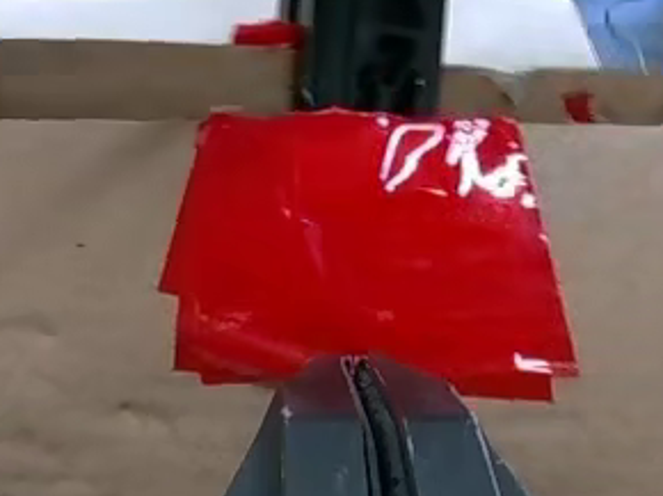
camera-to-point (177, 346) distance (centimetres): 11.2
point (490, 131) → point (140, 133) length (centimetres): 5.4
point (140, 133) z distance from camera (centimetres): 13.9
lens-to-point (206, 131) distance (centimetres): 13.8
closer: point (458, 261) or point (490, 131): point (458, 261)
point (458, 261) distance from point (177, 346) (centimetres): 3.9
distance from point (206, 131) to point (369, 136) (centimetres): 2.5
